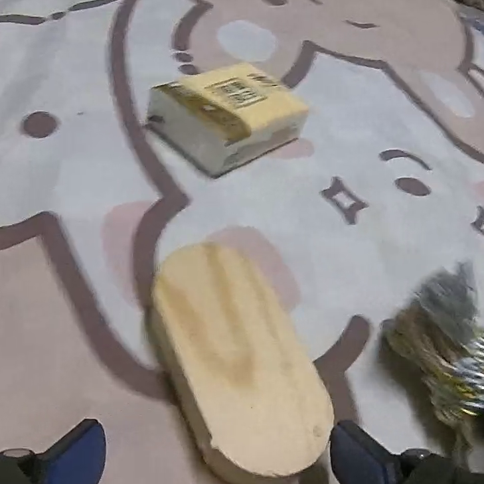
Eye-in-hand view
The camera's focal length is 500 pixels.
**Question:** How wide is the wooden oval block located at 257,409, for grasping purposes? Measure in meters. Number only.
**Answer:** 0.046

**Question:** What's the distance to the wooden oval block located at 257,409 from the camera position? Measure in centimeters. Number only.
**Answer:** 15.7

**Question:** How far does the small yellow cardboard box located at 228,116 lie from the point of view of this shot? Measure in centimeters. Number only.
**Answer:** 22.9

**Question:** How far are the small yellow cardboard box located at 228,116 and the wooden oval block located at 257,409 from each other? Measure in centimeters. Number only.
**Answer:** 14.7

